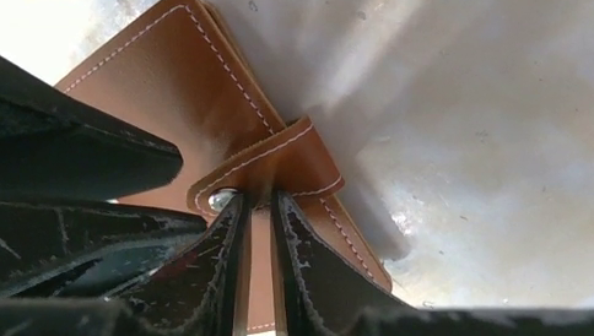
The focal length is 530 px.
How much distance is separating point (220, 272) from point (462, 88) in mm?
71

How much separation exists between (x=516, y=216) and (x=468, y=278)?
27mm

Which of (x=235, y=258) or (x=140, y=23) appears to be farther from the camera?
(x=140, y=23)

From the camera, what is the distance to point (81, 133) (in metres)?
0.11

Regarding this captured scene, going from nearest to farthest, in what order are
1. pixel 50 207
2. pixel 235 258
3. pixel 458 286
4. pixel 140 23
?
pixel 50 207 < pixel 235 258 < pixel 140 23 < pixel 458 286

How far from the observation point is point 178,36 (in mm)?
136

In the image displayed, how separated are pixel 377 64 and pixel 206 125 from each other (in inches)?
2.01

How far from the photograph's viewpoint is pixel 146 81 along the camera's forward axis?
5.76 inches

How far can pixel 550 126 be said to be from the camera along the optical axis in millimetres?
121

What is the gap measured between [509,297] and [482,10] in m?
0.08

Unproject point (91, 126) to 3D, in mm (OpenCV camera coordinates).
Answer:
(-44, -9, 110)

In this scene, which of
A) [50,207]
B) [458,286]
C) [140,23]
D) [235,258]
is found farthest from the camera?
[458,286]

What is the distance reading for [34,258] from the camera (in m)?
0.08

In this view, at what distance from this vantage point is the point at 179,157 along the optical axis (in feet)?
0.47

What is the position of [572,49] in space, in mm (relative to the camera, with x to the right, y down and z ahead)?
(57, -25, 110)

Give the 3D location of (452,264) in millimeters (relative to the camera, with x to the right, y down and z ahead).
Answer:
(44, 27, 154)

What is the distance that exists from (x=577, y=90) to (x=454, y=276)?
2.57 inches

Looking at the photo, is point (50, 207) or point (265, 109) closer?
point (50, 207)

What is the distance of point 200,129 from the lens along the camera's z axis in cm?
15.0

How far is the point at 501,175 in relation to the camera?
13.2 centimetres

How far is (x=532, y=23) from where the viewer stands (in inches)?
4.33

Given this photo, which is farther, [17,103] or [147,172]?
[147,172]

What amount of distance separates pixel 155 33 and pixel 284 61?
0.04 metres
